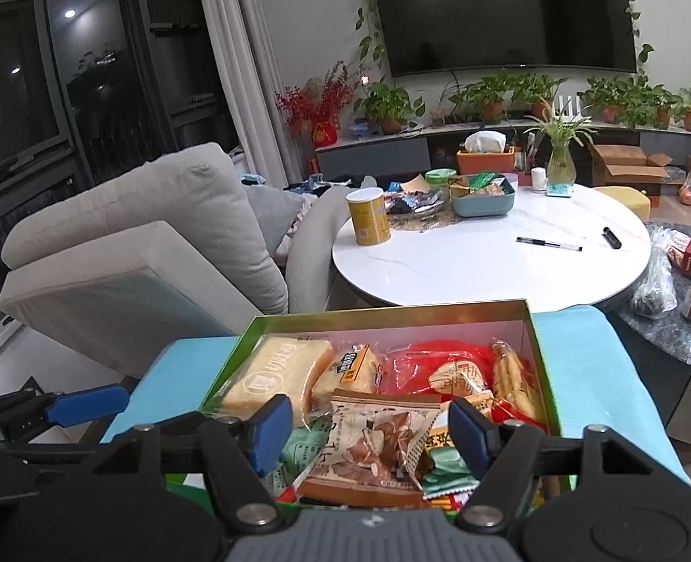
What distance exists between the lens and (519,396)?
237 millimetres

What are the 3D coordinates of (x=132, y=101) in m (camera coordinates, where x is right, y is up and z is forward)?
(-0.997, 0.850, 1.453)

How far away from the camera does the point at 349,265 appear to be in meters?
0.81

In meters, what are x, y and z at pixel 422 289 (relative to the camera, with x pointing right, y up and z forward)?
(0.136, -0.014, 0.673)

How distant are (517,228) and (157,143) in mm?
1633

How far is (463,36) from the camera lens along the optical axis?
184.3 cm

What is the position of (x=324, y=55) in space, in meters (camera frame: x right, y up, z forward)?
(-0.151, 1.399, 2.095)

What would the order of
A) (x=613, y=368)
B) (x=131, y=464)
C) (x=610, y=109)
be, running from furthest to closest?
(x=610, y=109), (x=613, y=368), (x=131, y=464)

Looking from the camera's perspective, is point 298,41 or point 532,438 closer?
point 532,438

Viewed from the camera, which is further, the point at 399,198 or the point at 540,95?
the point at 540,95

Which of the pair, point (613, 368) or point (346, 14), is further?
point (346, 14)

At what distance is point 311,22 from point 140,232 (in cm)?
218.6

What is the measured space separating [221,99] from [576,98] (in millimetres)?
2136

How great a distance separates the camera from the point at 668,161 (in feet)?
4.88

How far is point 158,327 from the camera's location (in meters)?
0.55

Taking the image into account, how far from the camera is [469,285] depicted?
0.65m

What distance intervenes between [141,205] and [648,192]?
7.355 feet

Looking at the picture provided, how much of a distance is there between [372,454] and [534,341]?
15.9 centimetres

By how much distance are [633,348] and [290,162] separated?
2.19m

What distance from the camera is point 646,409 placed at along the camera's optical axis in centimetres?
24.7

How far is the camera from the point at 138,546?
40 millimetres

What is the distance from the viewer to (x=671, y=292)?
553 mm

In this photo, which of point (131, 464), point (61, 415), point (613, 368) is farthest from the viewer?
point (613, 368)
